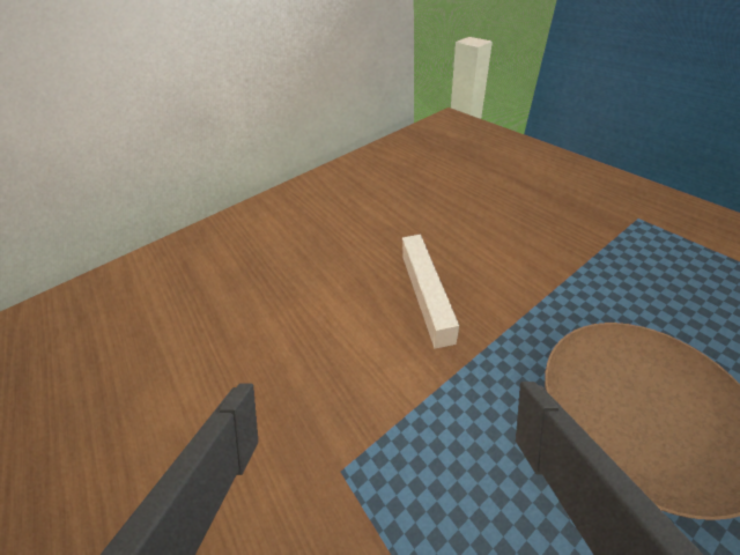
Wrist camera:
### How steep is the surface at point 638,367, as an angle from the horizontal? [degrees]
0 deg

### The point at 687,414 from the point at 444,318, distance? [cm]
15.5 cm

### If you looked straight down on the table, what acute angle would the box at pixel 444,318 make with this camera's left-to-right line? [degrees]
80 deg

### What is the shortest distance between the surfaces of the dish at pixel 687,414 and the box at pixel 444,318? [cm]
5.9 cm

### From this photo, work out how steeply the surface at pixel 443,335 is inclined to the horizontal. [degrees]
90 deg

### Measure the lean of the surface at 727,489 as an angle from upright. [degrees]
45 deg

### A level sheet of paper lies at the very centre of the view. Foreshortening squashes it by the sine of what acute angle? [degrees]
48 deg

